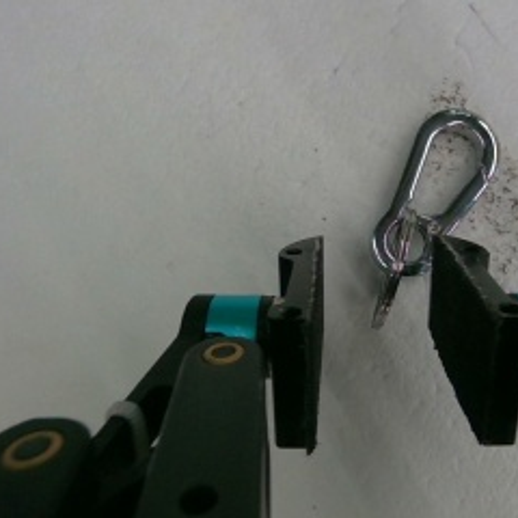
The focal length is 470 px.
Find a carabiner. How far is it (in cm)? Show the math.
Pixel: (452, 119)
Edges: (403, 273), (473, 115)
Apparent size = sqrt((473 - 403)**2 + (273 - 115)**2) = 173 px
Physical size ~ 4.7 cm
Depth = focal length * physical size / apparent size = 470 * 4.7 / 173 = 12.8 cm
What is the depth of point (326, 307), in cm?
12.9
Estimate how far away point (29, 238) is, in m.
0.134
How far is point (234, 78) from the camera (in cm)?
13.4
